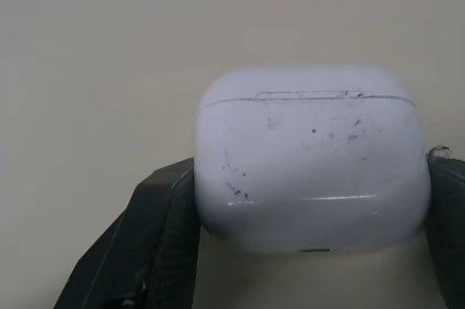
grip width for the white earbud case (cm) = 4.7
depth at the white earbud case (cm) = 8.1
